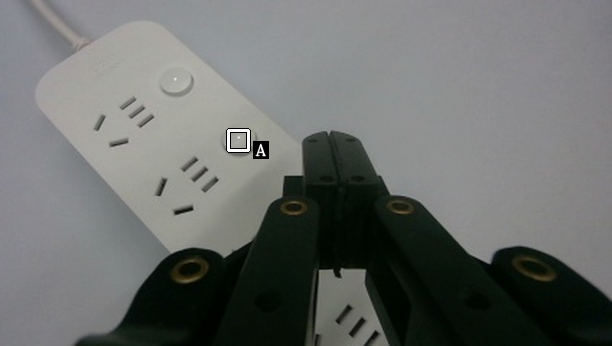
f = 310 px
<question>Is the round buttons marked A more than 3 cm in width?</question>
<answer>no</answer>
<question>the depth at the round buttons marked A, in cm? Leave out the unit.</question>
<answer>13.5</answer>
